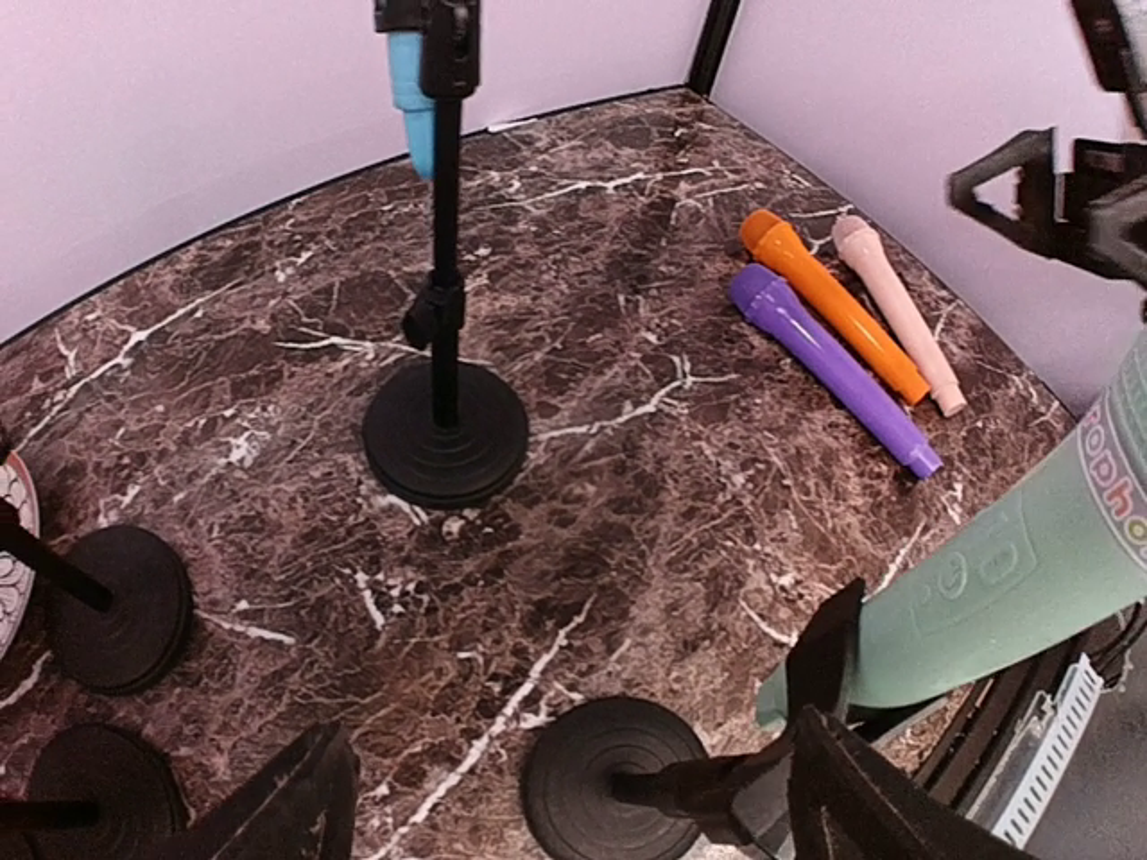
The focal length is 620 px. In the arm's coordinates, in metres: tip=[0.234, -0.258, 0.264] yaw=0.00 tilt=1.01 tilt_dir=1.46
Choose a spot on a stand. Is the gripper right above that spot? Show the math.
Stand: at (120, 608)
Where the gripper would land: (500, 780)
Gap right in the picture ≈ -0.239 m
Gap up in the picture ≈ 0.072 m
Picture right, in the arm's axes = (cos(yaw), sin(yaw)) = (cos(0.00), sin(0.00)) = (1.000, 0.000)
Picture up, in the arm's axes = (-sin(yaw), cos(yaw)) = (0.000, 1.000)
Move = gap right × picture right + gap up × picture up = -0.239 × (1.000, 0.000) + 0.072 × (0.000, 1.000) = (-0.239, 0.072) m
Goal = tip + move = (0.234, -0.258) + (-0.239, 0.072) = (-0.005, -0.186) m
Distance to move = √((-0.239)² + 0.072²) = 0.250 m
Lined up (within 0.02 m)? 0.250 ≥ 0.02, so no
